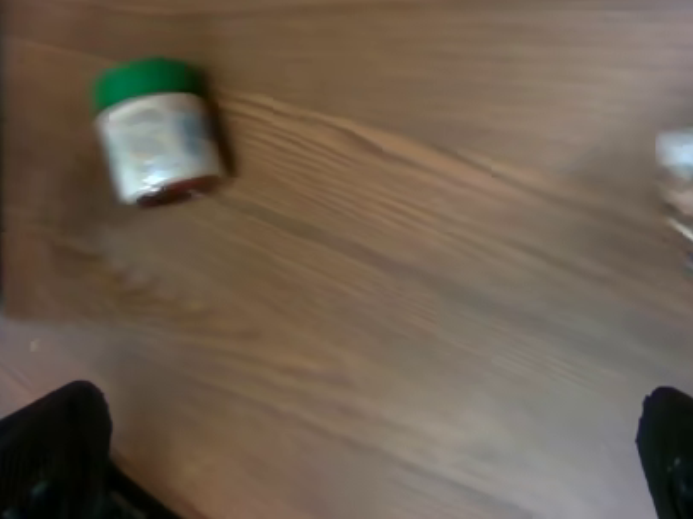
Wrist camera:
If the gripper pulled the green-lidded jar sideways toward itself, which way would the green-lidded jar slide, left or right, from the camera's view?
Right
Hand placement for shoving the green-lidded jar toward the gripper: right or left side of it, from the camera's view?
Left
